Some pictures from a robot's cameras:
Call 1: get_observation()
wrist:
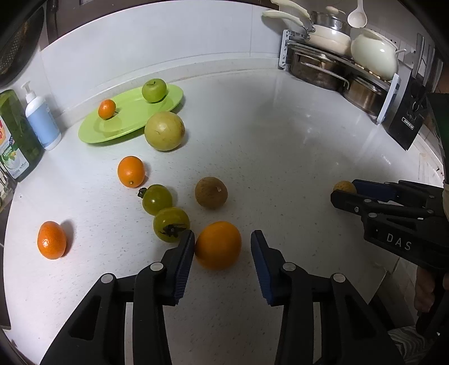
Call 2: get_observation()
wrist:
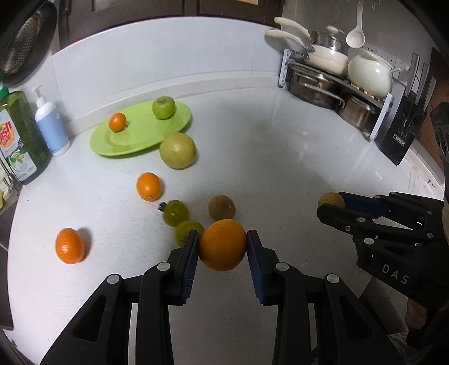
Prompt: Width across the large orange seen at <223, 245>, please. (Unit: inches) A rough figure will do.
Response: 1 inch

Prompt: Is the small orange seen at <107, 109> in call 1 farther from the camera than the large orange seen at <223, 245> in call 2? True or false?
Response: True

